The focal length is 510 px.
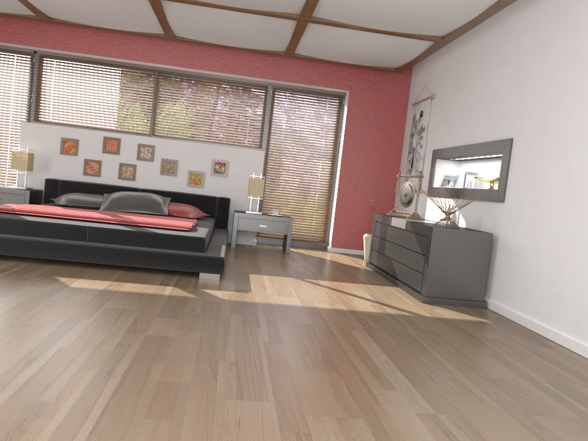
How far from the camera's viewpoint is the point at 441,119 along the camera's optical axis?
5.51 meters

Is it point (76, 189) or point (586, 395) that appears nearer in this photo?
point (586, 395)

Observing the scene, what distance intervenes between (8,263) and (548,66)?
419 centimetres

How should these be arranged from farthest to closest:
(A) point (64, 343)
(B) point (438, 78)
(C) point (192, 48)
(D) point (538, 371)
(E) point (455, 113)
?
(C) point (192, 48), (B) point (438, 78), (E) point (455, 113), (D) point (538, 371), (A) point (64, 343)

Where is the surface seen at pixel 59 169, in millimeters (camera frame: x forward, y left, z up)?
(6117, 2818, 610)

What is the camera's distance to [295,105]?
6650mm

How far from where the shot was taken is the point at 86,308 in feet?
9.28

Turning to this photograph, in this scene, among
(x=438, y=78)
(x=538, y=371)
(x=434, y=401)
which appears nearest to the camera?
(x=434, y=401)

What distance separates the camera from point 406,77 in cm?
662

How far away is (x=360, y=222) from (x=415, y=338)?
3800 millimetres

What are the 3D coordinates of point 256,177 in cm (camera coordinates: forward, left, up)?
(640, 47, 54)

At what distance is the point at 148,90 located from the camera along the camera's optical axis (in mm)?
6445

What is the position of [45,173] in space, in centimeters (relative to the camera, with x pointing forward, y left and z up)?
(610, 298, 56)

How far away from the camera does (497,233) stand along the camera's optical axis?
4116 millimetres

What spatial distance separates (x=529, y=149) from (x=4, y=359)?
3566mm

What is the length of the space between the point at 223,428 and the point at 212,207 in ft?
15.3

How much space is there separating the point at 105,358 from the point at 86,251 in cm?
192

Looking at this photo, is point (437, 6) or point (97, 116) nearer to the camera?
point (437, 6)

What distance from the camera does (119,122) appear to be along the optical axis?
641cm

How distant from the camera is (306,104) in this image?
6.68 metres

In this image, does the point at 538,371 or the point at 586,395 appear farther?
the point at 538,371

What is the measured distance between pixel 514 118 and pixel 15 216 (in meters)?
4.05

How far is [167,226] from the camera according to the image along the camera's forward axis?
4406 mm
